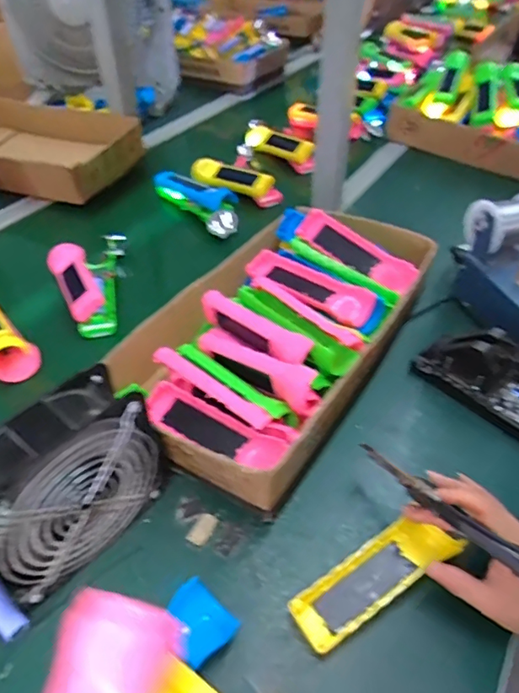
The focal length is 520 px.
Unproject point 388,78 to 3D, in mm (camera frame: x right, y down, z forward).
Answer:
(331, -684, 1327)

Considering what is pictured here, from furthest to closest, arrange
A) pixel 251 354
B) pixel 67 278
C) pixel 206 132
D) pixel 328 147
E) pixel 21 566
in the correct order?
pixel 206 132 → pixel 328 147 → pixel 67 278 → pixel 251 354 → pixel 21 566

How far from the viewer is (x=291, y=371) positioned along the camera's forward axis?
49.6 centimetres

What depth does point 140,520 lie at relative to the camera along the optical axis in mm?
475

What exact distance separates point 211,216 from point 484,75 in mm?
626

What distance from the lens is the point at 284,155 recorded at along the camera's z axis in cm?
101.2

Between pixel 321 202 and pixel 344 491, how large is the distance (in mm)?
539

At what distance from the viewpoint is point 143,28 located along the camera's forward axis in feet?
3.76

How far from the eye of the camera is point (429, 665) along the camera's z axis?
1.295ft

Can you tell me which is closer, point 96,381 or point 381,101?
point 96,381

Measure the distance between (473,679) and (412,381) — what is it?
11.69 inches

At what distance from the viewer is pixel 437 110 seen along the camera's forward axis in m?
1.00

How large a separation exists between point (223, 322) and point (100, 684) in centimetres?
39.3

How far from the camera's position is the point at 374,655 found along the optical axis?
399 millimetres

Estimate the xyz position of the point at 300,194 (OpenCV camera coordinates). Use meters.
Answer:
(0.082, -0.305, 1.040)

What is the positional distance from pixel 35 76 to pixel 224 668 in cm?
131.7

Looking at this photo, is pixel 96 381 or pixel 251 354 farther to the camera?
pixel 251 354

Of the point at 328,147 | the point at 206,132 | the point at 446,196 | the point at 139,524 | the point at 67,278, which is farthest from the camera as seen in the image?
the point at 206,132

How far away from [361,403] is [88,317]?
35.3cm

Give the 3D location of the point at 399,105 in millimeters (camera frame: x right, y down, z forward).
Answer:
(275, -472, 1018)

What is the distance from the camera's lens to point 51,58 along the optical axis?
119.1 centimetres

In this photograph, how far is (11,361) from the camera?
608mm

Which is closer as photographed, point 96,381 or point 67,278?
point 96,381
